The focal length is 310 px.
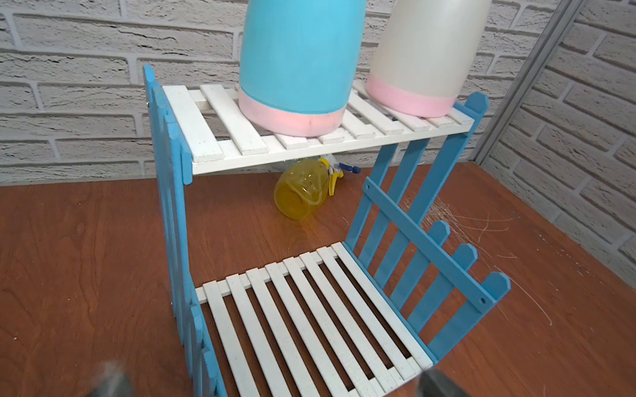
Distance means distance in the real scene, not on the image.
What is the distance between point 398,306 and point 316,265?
13.0cm

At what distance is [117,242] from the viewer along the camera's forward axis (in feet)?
1.437

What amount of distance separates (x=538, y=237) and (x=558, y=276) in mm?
107

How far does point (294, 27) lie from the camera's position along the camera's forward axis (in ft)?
0.587

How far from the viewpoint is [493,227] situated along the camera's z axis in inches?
28.19

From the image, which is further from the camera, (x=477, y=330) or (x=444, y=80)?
(x=477, y=330)

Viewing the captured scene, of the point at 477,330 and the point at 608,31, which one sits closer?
the point at 477,330

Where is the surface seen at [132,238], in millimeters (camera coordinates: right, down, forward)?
(-297, 61, 450)

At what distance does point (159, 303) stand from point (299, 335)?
0.194m

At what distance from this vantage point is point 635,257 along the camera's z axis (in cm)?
70.0

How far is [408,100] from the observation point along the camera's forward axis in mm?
286

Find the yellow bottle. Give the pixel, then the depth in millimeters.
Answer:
(300, 196), 554 millimeters

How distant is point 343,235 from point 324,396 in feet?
0.893

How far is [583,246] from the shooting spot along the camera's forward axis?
30.68 inches

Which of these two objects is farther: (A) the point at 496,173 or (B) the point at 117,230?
(A) the point at 496,173

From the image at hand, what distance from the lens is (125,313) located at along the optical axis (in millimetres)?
364

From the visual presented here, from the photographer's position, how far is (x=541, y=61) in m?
0.825

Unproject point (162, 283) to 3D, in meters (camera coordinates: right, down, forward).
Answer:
(-0.224, 0.115, 0.408)
